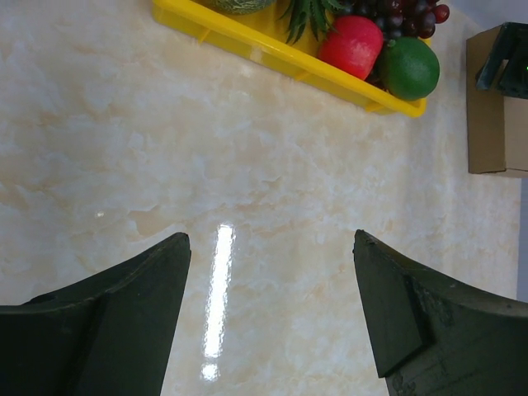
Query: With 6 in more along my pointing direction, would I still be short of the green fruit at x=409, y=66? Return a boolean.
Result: true
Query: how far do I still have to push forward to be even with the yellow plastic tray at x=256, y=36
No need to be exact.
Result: 24 cm
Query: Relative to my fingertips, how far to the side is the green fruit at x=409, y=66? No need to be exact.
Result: right by 16 cm
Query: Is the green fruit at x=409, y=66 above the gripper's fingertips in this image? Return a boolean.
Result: true
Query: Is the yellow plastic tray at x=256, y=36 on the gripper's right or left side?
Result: left
